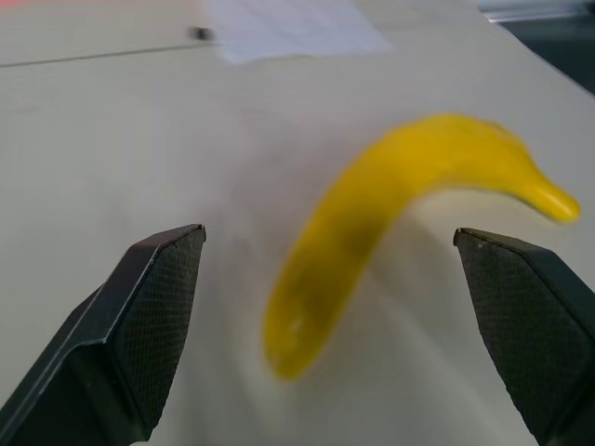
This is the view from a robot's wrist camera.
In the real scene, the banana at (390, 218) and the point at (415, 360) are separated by 5.2 centimeters, point to point.
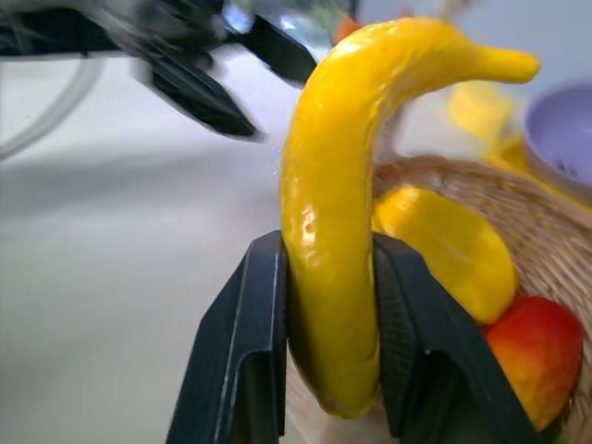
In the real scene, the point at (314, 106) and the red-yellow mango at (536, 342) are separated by 19.6 centimeters, point to point.
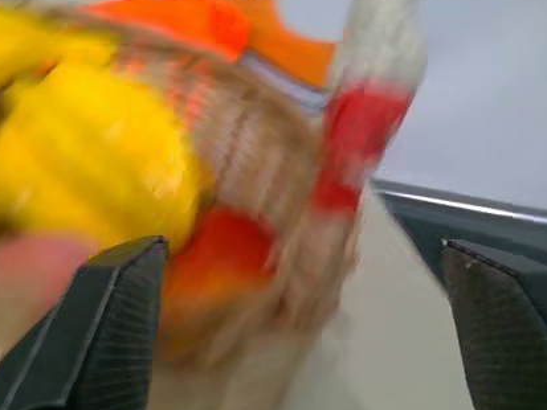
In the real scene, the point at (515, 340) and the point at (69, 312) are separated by 6.3 centimeters, point to point.
